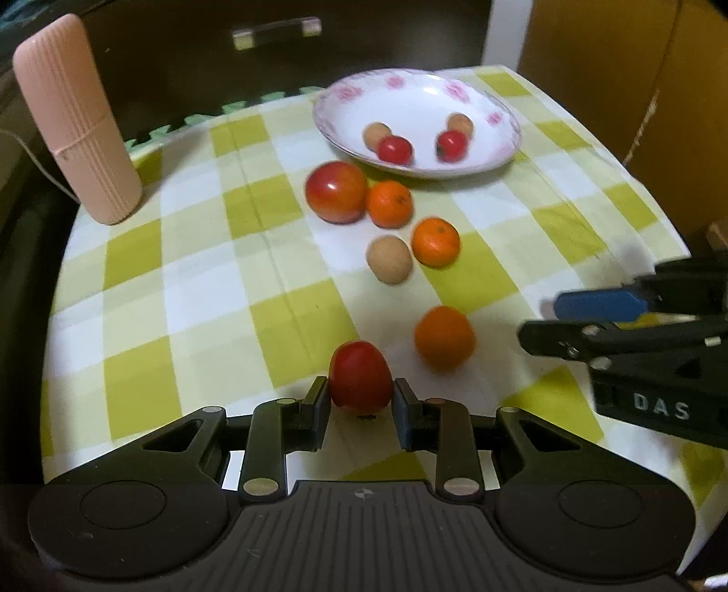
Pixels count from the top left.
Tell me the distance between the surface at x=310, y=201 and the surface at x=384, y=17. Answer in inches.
10.9

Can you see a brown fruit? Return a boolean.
true

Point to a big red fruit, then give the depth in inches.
x=336, y=191, 8.3 inches

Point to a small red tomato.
x=361, y=376

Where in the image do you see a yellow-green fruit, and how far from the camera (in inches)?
can't see any yellow-green fruit

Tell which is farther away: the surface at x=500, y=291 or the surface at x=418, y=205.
surface at x=418, y=205

